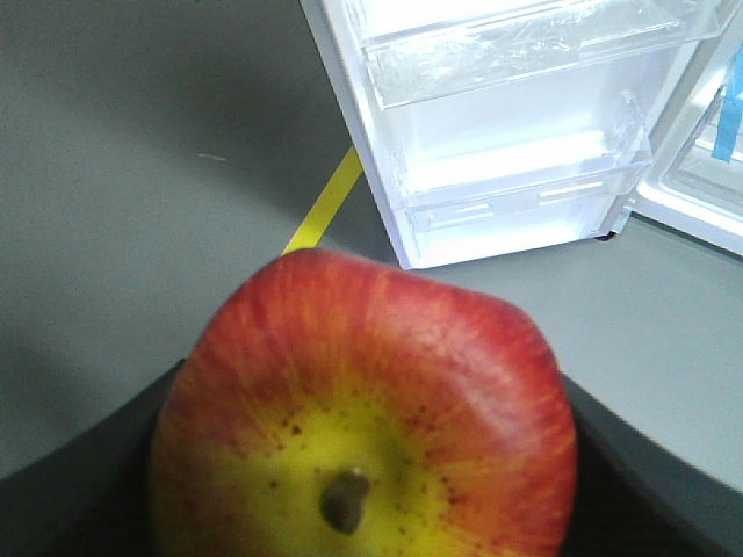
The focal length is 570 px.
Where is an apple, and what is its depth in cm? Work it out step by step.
Pixel: (372, 393)
Edge pixels: (166, 402), (568, 402)
Span in the image = 568 - 166 = 402 px
Actual span: about 6.5 cm
Depth = focal length * actual span / span in the image = 570 * 6.5 / 402 = 9.2 cm
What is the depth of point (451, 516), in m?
0.08
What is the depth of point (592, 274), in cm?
110.1
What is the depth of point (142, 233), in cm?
131.9
